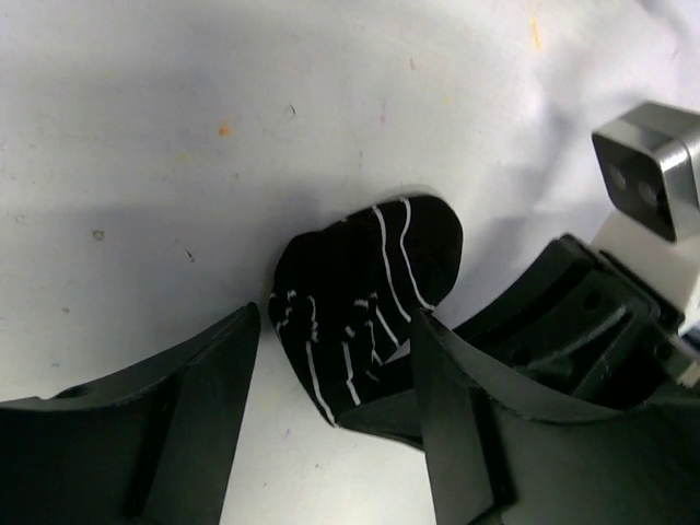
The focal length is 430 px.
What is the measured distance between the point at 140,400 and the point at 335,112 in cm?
10.4

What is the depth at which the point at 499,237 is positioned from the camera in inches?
9.05

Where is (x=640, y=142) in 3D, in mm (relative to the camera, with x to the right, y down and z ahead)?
(102, -43, 148)

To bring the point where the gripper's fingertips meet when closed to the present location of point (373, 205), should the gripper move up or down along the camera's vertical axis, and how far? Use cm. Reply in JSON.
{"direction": "up", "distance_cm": 4.1}

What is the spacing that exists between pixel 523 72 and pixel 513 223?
7.9 cm

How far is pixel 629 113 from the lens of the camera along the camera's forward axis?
0.16m

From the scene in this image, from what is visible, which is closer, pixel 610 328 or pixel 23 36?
pixel 23 36

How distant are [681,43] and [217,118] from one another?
295mm

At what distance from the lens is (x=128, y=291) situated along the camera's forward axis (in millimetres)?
122

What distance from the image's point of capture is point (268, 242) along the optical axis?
0.473 feet

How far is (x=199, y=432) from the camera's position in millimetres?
95

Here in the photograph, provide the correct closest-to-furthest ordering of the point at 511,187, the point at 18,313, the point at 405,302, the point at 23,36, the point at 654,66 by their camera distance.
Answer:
the point at 23,36 < the point at 18,313 < the point at 405,302 < the point at 511,187 < the point at 654,66

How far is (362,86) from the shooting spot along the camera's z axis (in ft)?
0.46

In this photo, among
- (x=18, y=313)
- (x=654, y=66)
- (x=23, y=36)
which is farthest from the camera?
(x=654, y=66)

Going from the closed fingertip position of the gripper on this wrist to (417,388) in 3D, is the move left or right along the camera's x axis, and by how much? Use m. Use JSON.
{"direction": "right", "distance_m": 0.027}

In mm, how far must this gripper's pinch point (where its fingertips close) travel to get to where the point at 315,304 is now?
14

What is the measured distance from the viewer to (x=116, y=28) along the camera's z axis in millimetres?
96

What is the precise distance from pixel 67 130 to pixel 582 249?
18.6cm

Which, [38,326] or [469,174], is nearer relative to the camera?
[38,326]

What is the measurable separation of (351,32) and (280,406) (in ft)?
0.47

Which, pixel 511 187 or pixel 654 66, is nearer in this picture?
pixel 511 187

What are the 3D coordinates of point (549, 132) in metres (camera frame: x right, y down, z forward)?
(0.102, -0.067, 0.216)

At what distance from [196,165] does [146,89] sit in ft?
0.07

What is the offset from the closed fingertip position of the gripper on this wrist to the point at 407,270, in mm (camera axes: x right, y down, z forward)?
(31, -15, 32)

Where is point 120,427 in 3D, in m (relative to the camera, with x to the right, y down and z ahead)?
(-0.034, 0.024, 0.063)

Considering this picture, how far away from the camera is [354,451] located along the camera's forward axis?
234 millimetres

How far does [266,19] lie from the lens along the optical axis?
4.47 inches
